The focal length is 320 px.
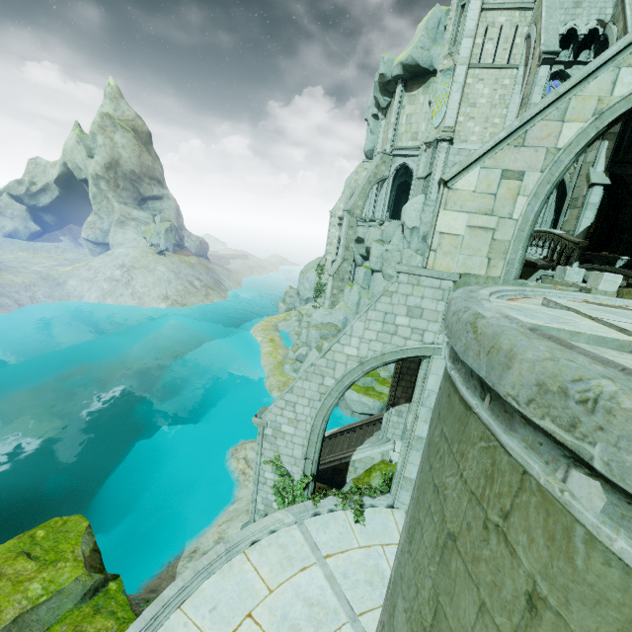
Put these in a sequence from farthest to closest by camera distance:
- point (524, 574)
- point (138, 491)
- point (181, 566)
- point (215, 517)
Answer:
1. point (138, 491)
2. point (215, 517)
3. point (181, 566)
4. point (524, 574)

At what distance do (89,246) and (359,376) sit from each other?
63154mm

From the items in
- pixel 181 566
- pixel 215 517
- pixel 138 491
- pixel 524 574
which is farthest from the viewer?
pixel 138 491

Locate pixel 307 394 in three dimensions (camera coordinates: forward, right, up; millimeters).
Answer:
(10289, -273, -2556)

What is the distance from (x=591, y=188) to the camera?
59.0 ft

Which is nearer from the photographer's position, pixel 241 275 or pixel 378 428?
pixel 378 428

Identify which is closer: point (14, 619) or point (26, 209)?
point (14, 619)

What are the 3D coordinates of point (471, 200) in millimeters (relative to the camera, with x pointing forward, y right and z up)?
(7863, 3870, 2863)

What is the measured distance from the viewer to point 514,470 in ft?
4.94

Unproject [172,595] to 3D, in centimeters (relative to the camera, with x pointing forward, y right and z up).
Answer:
(700, -318, -620)

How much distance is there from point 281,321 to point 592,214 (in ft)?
107

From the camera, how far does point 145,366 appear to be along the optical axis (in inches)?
1443

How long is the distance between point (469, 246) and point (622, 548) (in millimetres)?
8064

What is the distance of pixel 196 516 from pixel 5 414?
24.6m

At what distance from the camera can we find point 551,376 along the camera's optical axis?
125 cm

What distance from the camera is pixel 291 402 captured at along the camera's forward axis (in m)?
10.5

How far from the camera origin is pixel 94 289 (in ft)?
143

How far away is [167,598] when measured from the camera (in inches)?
273

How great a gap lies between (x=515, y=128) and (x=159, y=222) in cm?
5910

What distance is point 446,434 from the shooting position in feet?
7.42

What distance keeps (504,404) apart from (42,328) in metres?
46.0

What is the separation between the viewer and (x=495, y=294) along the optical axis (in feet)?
10.8

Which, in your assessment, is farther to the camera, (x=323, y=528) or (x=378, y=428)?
(x=378, y=428)
